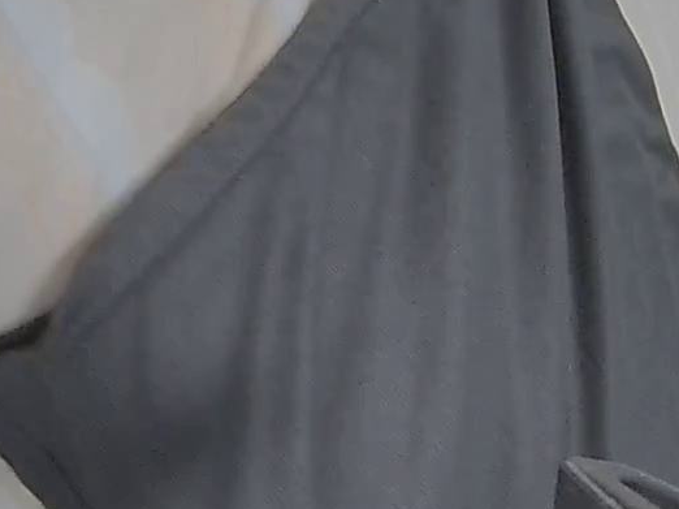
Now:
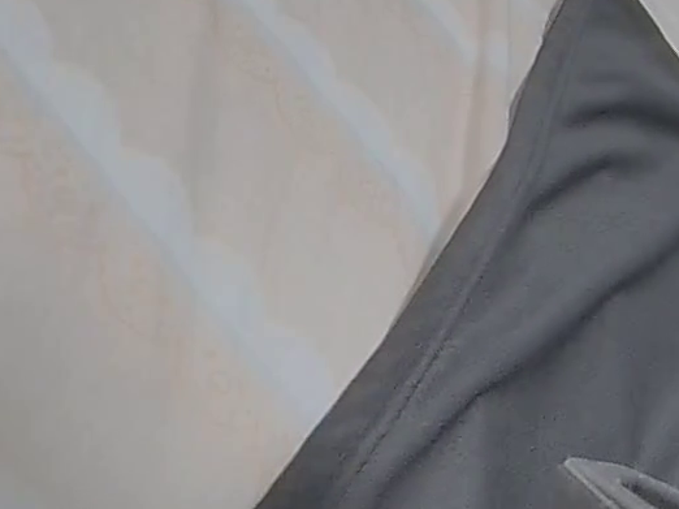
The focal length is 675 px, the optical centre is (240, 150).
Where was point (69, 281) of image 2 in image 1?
out of view
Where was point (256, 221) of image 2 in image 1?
out of view
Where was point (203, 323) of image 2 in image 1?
out of view
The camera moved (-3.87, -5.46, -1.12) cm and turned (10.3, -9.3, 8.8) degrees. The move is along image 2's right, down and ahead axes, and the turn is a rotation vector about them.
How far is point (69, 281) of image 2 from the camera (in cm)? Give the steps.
Same point in image 1: out of view, so can't triangulate
Depth ≈ 15.3 cm
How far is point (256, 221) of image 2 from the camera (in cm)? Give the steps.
Same point in image 1: out of view, so can't triangulate
Depth ≈ 18.2 cm
